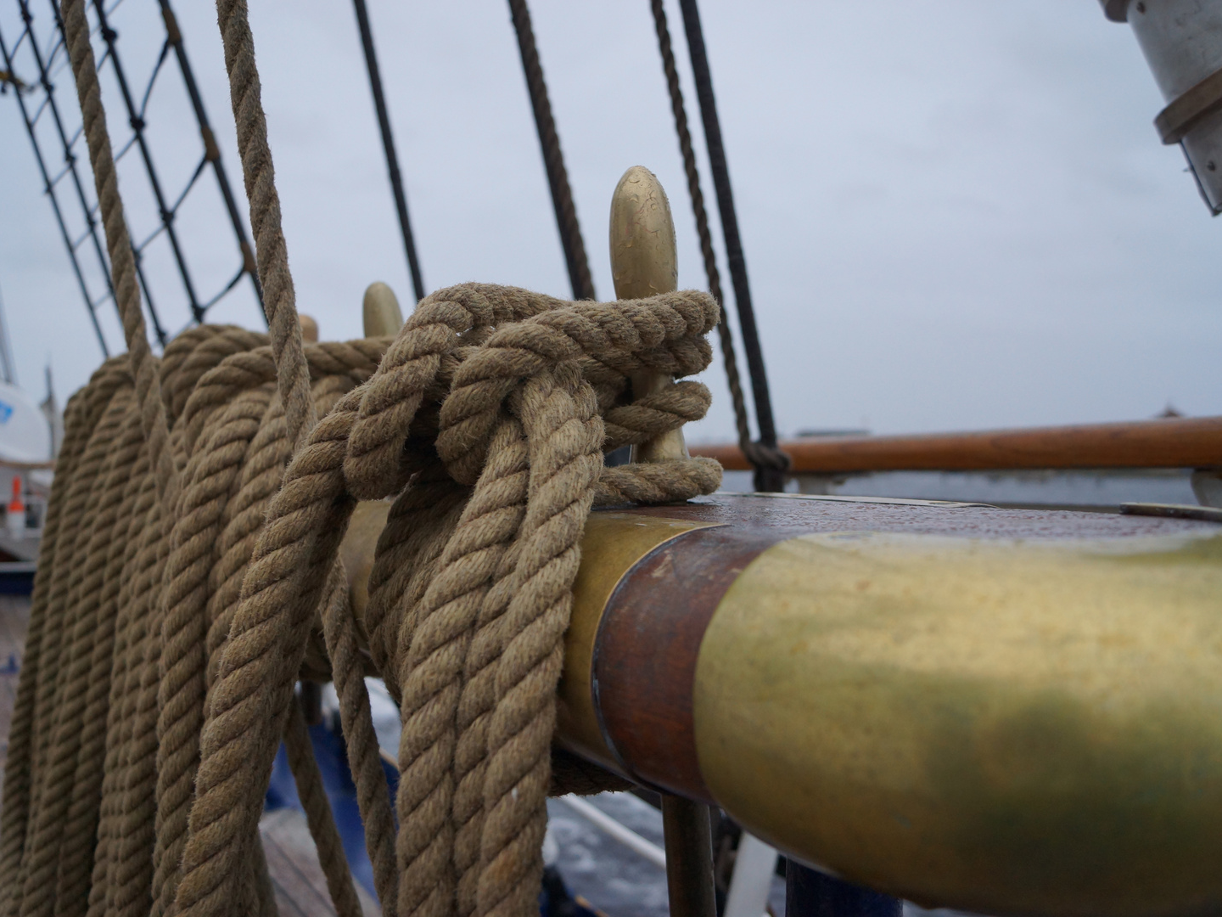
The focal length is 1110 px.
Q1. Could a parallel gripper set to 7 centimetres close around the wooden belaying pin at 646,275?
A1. Yes

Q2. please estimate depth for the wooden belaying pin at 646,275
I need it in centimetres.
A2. 65.7 centimetres

